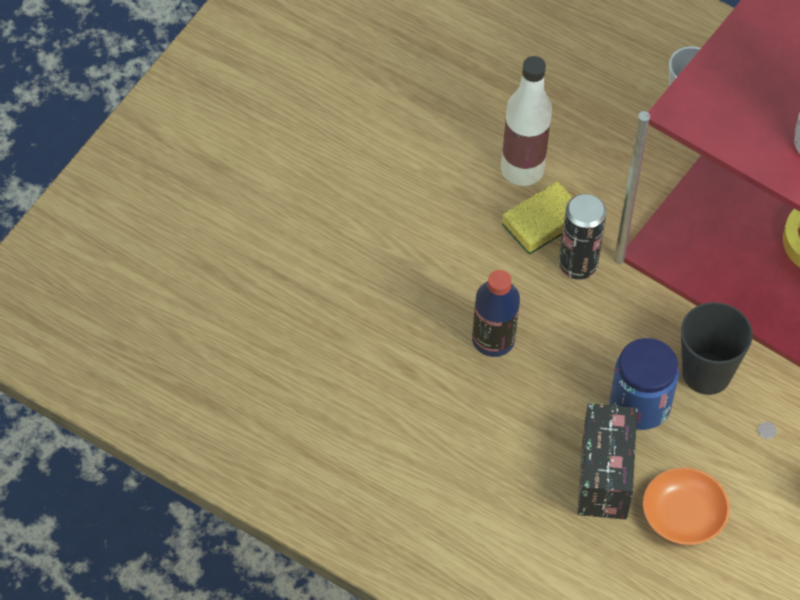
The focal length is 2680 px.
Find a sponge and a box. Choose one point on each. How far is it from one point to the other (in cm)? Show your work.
Sponge: pixel (538, 218), depth ≈ 359.1 cm
Box: pixel (607, 461), depth ≈ 333.8 cm
Gap in the image plane ≈ 31.9 cm
Depth gap = 359.1 - 333.8 = 25.3 cm
Distance = √(gap in the image plane² + depth gap²) = √(31.9² + 25.3²) = 40.7 cm
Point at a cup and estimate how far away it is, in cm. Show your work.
Position in the image: (713, 346)
Opposite edges: (717, 302), (717, 393)
Size in the image = 393 - 302 = 91 px
Real size ≈ 12.0 cm
Distance = focal length · real size / size in the image = 2680 · 12.0 / 91 = 353.4 cm
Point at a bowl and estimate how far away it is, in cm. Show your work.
Position in the image: (686, 506)
Opposite edges: (643, 506), (729, 506)
Size in the image = 729 - 643 = 86 px
Real size ≈ 10.8 cm
Distance = focal length · real size / size in the image = 2680 · 10.8 / 86 = 336.6 cm
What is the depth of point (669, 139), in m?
3.70
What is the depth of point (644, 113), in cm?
331.8
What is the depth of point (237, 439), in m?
3.43
